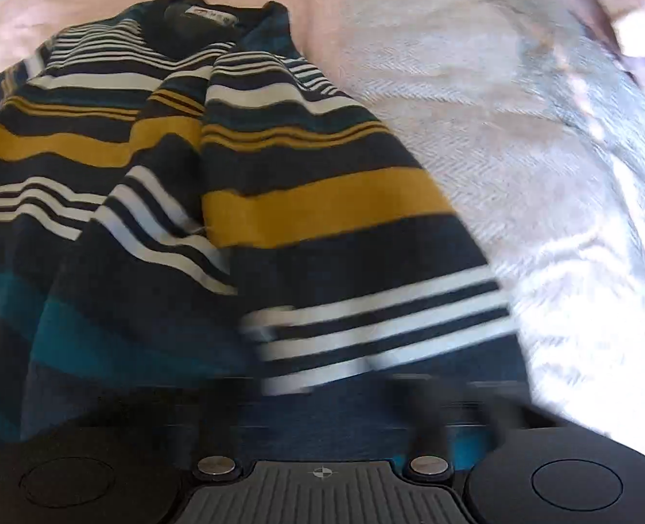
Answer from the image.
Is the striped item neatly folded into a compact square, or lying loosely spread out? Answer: It is lying loosely spread out, with some creases.
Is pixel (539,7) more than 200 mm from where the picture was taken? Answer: Yes.
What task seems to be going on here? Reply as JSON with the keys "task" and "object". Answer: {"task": "handling or folding clothing", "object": "striped long-sleeved top"}
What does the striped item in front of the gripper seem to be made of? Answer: Soft fabric
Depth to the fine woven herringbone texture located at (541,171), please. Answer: 270 mm.
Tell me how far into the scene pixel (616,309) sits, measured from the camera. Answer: 215 mm.
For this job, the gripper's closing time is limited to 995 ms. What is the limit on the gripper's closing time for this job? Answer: The gripper's closing time is limited to 995 ms.
